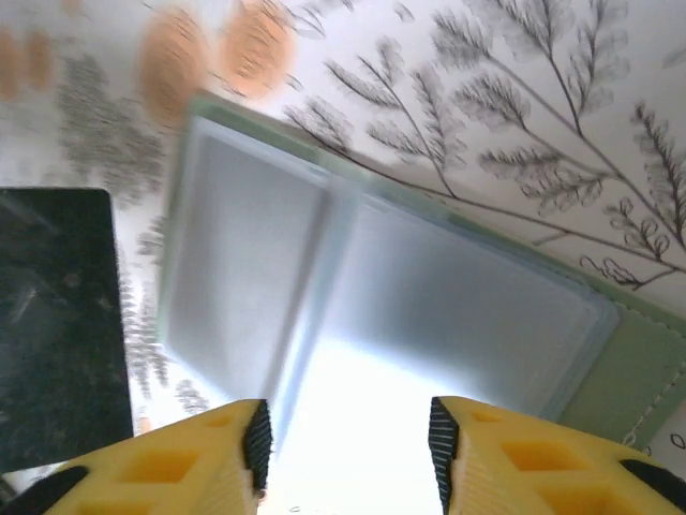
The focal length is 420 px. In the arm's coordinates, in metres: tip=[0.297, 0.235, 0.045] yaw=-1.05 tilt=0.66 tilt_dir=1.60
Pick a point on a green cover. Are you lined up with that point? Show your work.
Green cover: at (632, 388)
Spot straight below the gripper: (410, 369)
Error right in the image ≈ 0.052 m
Error up in the image ≈ 0.007 m, after correcting for the viewing angle (in raw pixels, the point is below the landing spot)
Image right, in the arm's axes = (cos(yaw), sin(yaw)) = (cos(-1.05), sin(-1.05)) = (0.498, -0.867)
Image up, in the arm's axes = (-sin(yaw), cos(yaw)) = (0.867, 0.498)
Move = error right * image right + error up * image up = 0.052 * (0.498, -0.867) + 0.007 * (0.867, 0.498) = (0.032, -0.042) m
New position = tip + move = (0.297, 0.235) + (0.032, -0.042) = (0.329, 0.193) m
Distance to move = sqrt(0.032^2 + (-0.042)^2) = 0.053 m
Lined up (within 0.02 m)? 0.053 >= 0.02, so no
